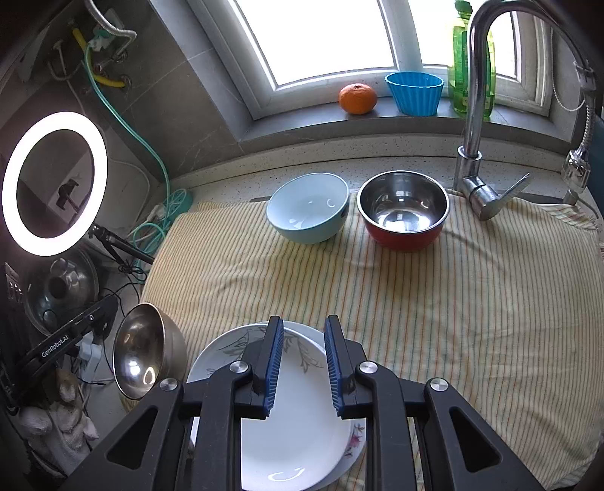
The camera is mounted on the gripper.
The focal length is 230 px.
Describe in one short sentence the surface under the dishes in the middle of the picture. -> The dishes are on a beige cloth with thin stripes.
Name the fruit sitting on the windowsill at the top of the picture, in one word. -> Orange
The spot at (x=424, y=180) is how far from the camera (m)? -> about 0.254 m
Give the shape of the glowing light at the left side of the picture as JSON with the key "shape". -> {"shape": "ring"}
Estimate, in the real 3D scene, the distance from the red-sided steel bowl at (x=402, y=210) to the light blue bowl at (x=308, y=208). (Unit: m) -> about 0.130 m
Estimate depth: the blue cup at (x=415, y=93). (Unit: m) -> about 0.279 m
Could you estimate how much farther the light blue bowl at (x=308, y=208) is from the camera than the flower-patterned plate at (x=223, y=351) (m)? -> about 0.087 m
